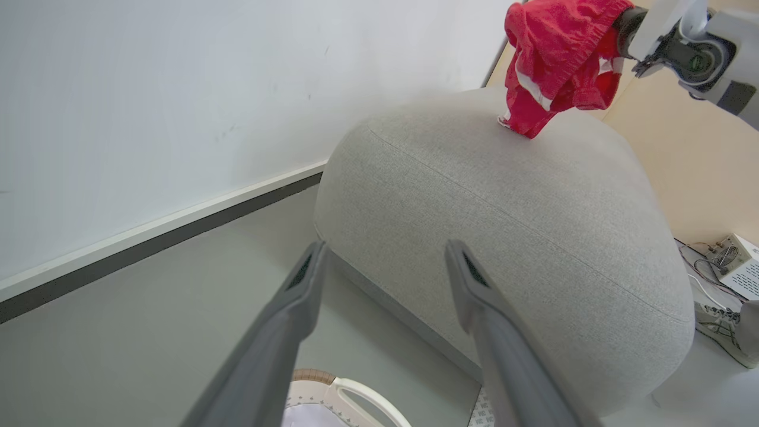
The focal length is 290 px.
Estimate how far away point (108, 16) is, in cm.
29.8
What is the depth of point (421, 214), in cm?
39.3
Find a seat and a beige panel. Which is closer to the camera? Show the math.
Seat: pixel (504, 237), depth: about 35.9 cm
Beige panel: pixel (699, 166), depth: about 116.5 cm
Comparison: 35.9 < 116.5
Answer: seat
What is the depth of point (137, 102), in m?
0.370
